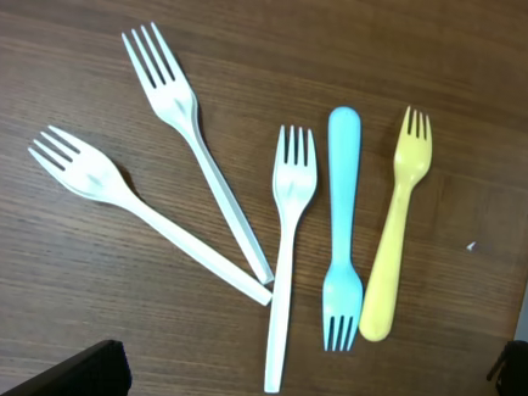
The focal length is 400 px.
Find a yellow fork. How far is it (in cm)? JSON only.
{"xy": [399, 232], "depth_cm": 26.0}
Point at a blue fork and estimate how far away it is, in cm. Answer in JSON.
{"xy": [342, 232], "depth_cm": 25.5}
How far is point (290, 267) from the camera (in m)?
0.247
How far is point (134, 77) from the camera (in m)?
0.249
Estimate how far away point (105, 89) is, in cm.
24.5
